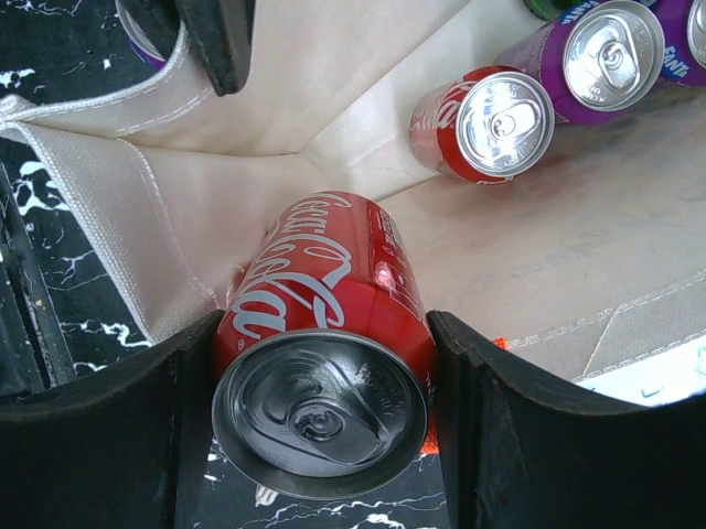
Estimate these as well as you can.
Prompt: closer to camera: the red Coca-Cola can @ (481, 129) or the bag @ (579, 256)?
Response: The bag is the nearer one.

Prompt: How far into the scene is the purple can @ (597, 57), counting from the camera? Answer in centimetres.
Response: Close to 22.9 centimeters.

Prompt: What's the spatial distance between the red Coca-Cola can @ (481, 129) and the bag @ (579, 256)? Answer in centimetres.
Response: Best guess: 8.5 centimeters.

